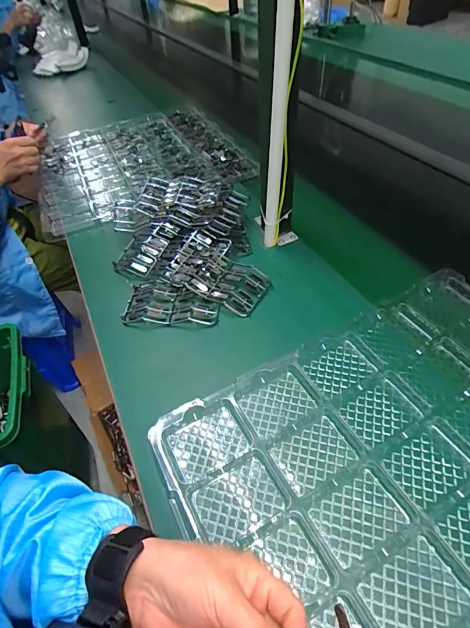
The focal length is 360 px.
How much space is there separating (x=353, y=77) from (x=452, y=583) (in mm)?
2029

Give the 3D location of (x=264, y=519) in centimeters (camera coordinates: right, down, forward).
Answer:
(2.9, 20.5, 36.1)

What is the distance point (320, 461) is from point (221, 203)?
1.513 ft

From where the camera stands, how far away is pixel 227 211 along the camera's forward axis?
25.73 inches

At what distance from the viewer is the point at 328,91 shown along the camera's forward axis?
1816 millimetres

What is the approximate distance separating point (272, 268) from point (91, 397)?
2.875 ft

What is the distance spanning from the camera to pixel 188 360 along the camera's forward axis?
1.668 feet

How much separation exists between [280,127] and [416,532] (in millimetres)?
519

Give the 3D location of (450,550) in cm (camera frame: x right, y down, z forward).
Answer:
(19.9, 21.8, 33.7)

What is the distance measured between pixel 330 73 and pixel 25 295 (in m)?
1.682

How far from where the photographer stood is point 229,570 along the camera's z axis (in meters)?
0.255

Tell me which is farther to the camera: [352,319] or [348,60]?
[348,60]

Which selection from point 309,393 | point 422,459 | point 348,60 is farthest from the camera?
point 348,60

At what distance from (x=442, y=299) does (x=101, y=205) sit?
681mm

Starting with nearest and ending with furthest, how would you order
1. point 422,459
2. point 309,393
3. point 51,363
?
point 422,459 → point 309,393 → point 51,363

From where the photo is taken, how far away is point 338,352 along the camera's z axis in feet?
1.601

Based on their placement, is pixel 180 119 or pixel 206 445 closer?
pixel 206 445

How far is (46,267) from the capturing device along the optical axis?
1068 millimetres

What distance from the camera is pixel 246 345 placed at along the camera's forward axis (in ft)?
1.679

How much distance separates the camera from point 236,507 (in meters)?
0.371

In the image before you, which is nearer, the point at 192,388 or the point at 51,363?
the point at 192,388

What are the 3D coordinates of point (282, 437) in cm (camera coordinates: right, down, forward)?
(5.5, 14.1, 41.6)

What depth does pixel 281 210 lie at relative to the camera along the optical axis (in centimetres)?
62.1
